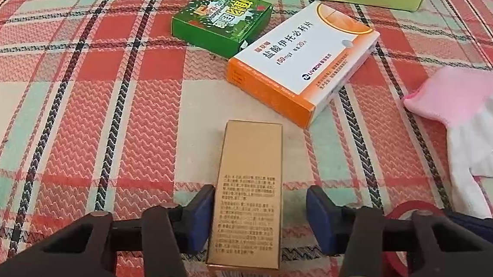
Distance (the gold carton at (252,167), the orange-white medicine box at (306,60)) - 0.097 m.
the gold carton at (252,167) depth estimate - 0.148 m.
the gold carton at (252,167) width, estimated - 0.029 m.
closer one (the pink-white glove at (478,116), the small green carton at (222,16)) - The pink-white glove.
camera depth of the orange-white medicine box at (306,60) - 0.215 m.
